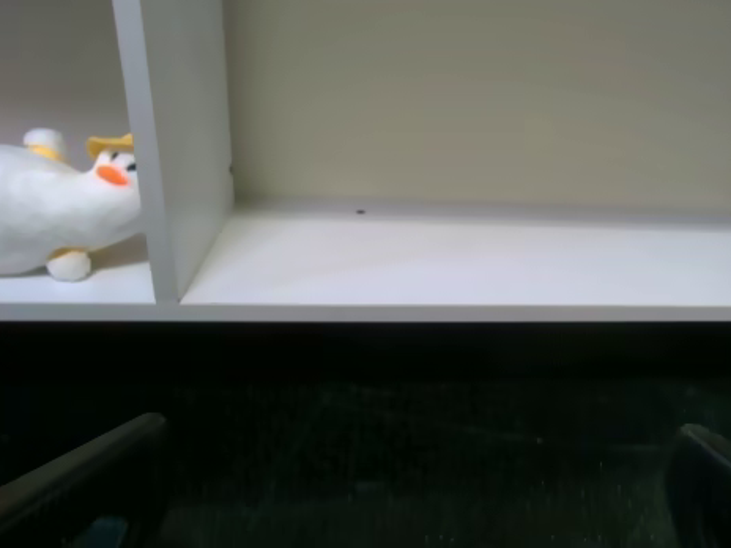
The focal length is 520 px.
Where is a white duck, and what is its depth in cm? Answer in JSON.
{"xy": [29, 210], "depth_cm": 29.1}
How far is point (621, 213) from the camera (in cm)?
50.4
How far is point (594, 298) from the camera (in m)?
0.343
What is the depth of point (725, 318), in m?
0.352
